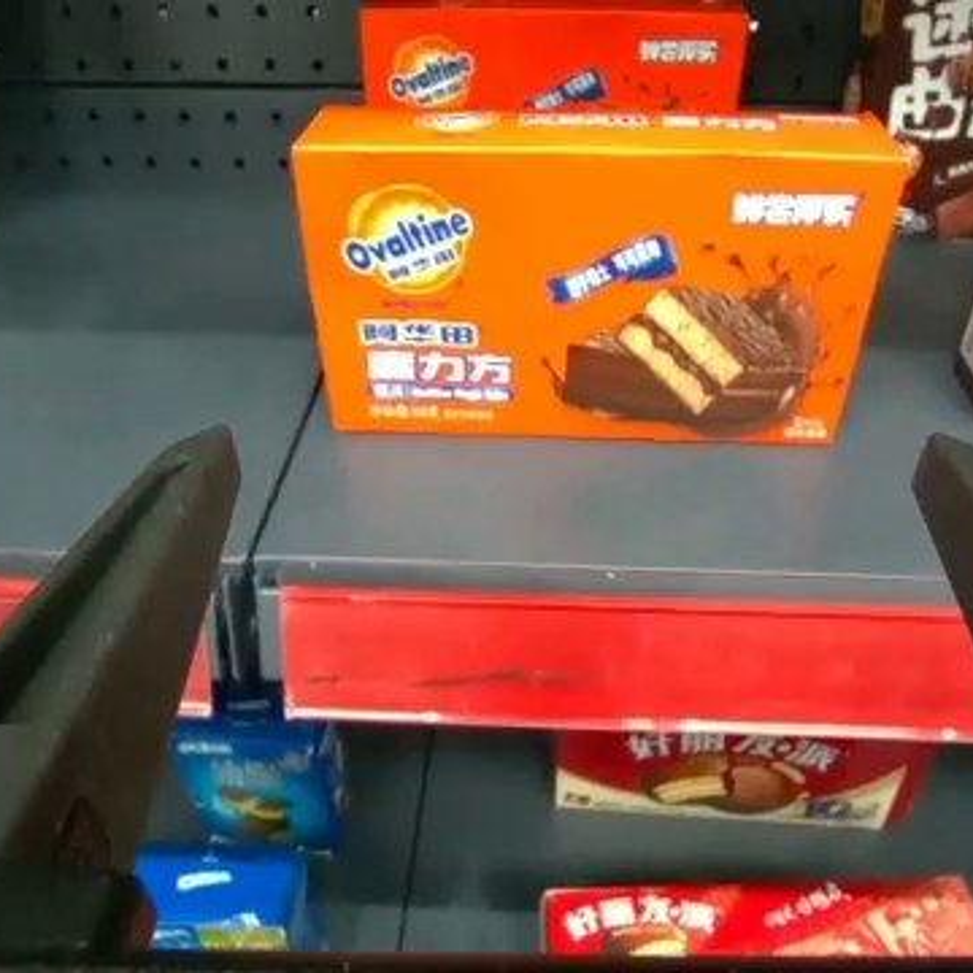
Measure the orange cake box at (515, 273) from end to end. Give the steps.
Actual size ≈ 16.6 cm
Endpoints: (307, 270), (877, 279)
Size in the image = √((877 - 307)² + (279 - 270)²) = 570 px
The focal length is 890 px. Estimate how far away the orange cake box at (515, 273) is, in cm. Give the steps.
Depth = focal length · actual size / size in the image = 890 · 16.6 / 570 = 25.9 cm
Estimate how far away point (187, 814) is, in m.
0.602
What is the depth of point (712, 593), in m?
0.252
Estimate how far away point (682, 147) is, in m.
0.236
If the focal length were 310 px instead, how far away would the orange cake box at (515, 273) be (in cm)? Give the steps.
Depth = focal length · actual size / size in the image = 310 · 16.6 / 570 = 9.0 cm
